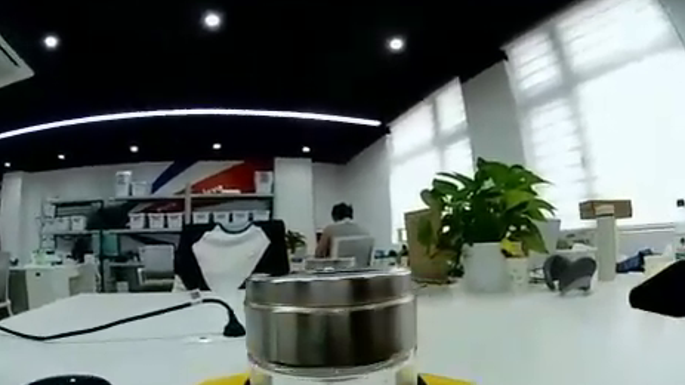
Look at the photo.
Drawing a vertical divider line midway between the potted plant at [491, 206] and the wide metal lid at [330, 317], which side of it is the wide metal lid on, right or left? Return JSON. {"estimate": "left"}
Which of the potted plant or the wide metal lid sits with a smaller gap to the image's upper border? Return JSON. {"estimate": "the potted plant"}
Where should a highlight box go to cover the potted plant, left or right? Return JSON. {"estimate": "right"}
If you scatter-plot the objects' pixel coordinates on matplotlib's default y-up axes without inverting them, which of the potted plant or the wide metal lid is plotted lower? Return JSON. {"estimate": "the potted plant"}
